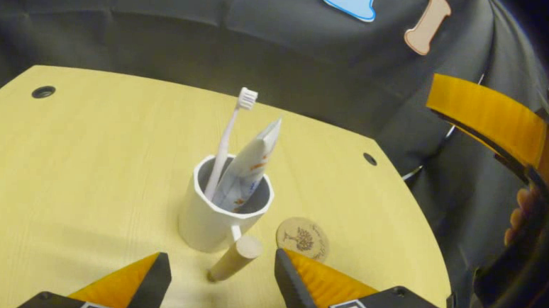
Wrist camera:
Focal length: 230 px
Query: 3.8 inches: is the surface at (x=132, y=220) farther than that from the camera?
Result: Yes
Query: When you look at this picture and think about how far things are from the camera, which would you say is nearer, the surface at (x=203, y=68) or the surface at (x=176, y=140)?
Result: The surface at (x=176, y=140)
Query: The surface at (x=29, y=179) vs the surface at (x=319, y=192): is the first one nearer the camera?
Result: Yes
